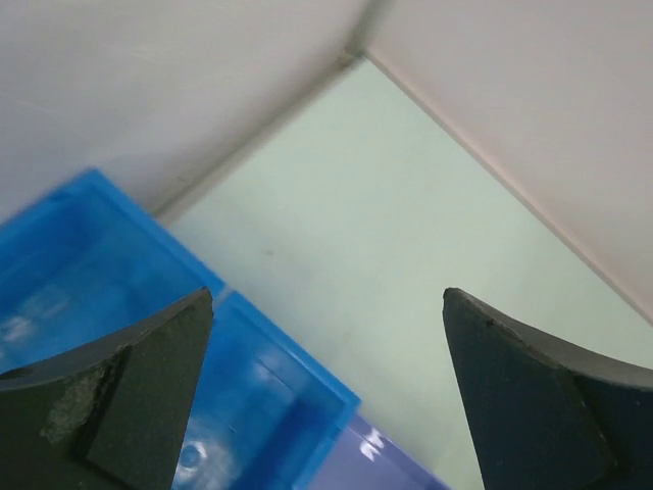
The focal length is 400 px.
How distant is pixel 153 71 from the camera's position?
316 millimetres

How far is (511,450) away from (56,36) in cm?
29.0

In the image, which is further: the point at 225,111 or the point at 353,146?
the point at 353,146

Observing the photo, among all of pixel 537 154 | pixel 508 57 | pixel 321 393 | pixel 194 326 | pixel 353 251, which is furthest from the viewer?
pixel 537 154

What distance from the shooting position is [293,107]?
22.51 inches

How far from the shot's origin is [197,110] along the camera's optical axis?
1.387 ft

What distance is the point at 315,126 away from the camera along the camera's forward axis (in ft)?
1.84

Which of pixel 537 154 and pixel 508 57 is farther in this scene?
pixel 537 154

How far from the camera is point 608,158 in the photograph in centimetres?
57.4

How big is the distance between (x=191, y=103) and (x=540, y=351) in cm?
40.4

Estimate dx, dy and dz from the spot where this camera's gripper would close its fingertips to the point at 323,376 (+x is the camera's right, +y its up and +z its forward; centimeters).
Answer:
(-0.3, -9.3, 19.4)

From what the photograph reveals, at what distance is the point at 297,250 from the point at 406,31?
39.8 centimetres

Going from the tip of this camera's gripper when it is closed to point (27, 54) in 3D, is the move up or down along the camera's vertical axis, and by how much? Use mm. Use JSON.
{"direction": "up", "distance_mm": 124}

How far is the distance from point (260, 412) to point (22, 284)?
0.26 meters

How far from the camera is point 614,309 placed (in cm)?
67.5

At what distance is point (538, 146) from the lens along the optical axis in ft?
2.04

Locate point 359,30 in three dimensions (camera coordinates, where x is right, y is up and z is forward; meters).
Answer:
(0.048, 0.356, 0.646)

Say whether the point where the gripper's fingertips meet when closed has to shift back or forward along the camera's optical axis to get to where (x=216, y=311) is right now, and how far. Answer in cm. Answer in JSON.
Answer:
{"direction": "forward", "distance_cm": 17.8}

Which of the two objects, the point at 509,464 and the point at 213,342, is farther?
the point at 213,342

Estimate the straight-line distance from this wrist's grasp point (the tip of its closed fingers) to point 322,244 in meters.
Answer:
0.36

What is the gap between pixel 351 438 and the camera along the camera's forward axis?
1.456 ft

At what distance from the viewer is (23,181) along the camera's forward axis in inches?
11.34

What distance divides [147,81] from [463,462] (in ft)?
1.75

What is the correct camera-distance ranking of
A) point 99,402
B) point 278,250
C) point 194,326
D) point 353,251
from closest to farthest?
1. point 99,402
2. point 194,326
3. point 278,250
4. point 353,251

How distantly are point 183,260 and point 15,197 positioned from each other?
12.7cm

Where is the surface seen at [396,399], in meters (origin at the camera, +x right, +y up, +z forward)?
(0.080, -0.183, 0.480)

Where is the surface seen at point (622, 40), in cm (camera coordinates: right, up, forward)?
(35.3, 25.0, 47.6)
